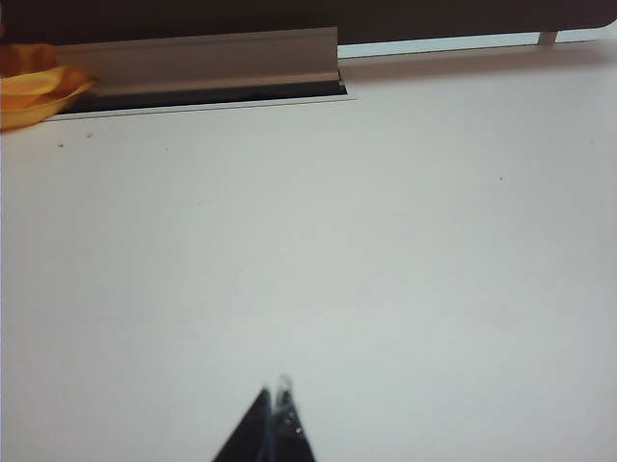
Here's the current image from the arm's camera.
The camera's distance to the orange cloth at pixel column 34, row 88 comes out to 20.5 inches.
